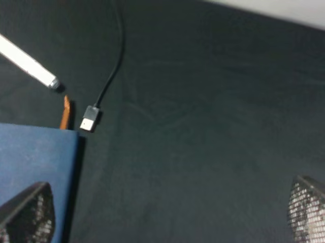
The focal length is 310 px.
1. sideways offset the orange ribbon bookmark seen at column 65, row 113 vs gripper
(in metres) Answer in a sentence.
Centering the tool tip on the orange ribbon bookmark seen at column 65, row 113 calls for a sideways translation of 0.113 m to the left.
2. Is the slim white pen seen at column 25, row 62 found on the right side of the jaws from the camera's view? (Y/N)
N
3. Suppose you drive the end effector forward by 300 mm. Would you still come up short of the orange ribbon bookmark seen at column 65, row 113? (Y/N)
N
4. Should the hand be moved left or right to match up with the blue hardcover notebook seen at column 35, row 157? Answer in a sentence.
Relative to the end effector, the blue hardcover notebook seen at column 35, row 157 falls on the left.
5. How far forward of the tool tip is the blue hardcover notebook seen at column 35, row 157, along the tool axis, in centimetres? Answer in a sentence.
The forward distance from the fingertips along the gripper's pointing direction to the blue hardcover notebook seen at column 35, row 157 is 17.5 cm.
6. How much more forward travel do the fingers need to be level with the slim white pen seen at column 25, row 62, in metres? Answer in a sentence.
The slim white pen seen at column 25, row 62 lies ahead of the gripper tips, along the gripper axis, by 0.266 m.
